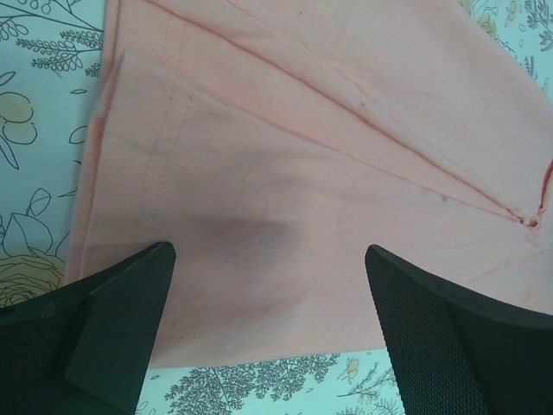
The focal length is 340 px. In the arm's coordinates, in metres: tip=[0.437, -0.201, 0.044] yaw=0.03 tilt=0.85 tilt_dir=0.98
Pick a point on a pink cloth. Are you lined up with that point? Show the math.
Pink cloth: pixel (273, 137)
Going straight down, the gripper lands at: (238, 236)
Gap right in the image ≈ 0.020 m
Gap up in the image ≈ 0.048 m
Image right, in the arm's axes = (cos(yaw), sin(yaw)) = (cos(0.03), sin(0.03)) = (1.000, 0.030)
Image up, in the arm's axes = (-sin(yaw), cos(yaw)) = (-0.030, 1.000)
Move = gap right × image right + gap up × image up = 0.020 × (1.000, 0.030) + 0.048 × (-0.030, 1.000) = (0.019, 0.049) m
New position = tip + move = (0.437, -0.201) + (0.019, 0.049) = (0.456, -0.152) m
Length of the move = √(0.019² + 0.049²) = 0.053 m
Lined up (within 0.02 m)? 0.053 ≥ 0.02, so no
